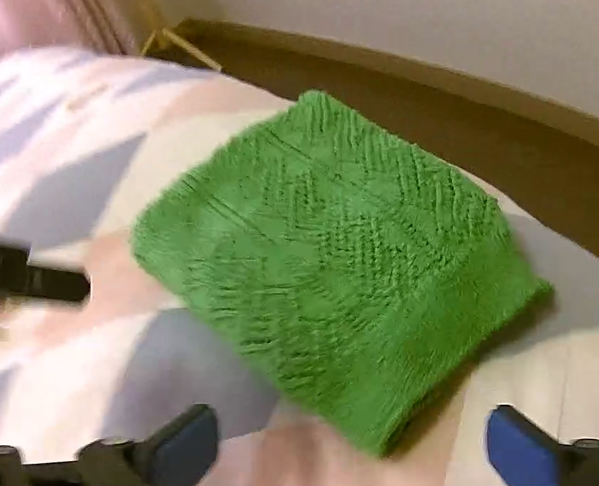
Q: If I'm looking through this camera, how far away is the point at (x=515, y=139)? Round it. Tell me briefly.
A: The point at (x=515, y=139) sits about 48 inches away.
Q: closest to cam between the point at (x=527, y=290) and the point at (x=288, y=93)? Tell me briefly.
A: the point at (x=527, y=290)
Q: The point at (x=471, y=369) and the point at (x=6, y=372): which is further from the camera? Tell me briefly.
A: It would be the point at (x=6, y=372).
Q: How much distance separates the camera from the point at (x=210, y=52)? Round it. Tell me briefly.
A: Close to 79 inches.
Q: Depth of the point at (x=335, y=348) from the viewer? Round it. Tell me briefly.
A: Estimated at 12 inches.
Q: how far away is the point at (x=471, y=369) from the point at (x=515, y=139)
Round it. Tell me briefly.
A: It's about 43 inches.
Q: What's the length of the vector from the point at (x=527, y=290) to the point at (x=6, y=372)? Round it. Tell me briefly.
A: Looks like 16 inches.
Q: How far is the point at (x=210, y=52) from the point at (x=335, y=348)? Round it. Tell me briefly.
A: ~76 inches
